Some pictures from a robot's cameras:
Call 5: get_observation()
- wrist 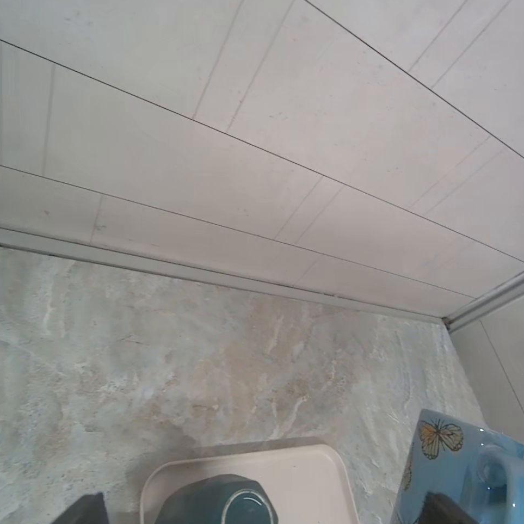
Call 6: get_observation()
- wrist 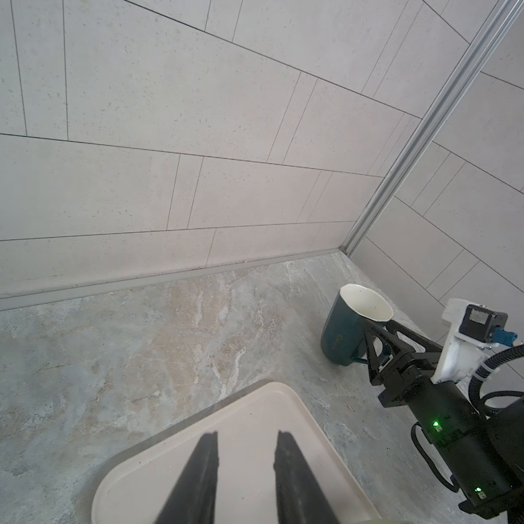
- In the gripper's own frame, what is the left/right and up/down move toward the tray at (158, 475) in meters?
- 0.089 m left and 0.220 m down
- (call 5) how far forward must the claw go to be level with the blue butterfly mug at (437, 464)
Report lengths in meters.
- approximately 0.131 m
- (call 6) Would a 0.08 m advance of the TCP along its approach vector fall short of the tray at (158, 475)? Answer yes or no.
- yes
